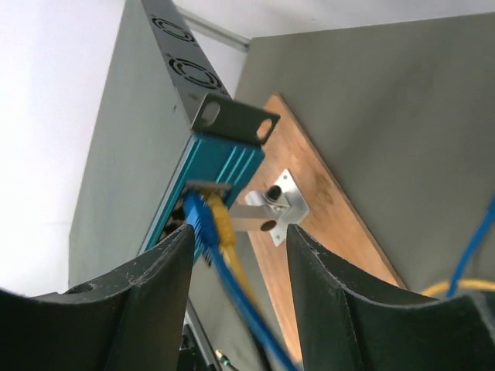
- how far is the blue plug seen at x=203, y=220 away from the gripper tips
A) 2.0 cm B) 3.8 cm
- A)
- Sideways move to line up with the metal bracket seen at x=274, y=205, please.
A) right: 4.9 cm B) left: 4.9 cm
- A)
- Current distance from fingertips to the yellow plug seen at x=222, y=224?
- 1.4 cm
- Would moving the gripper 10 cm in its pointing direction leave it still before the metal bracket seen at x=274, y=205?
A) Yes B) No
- A)
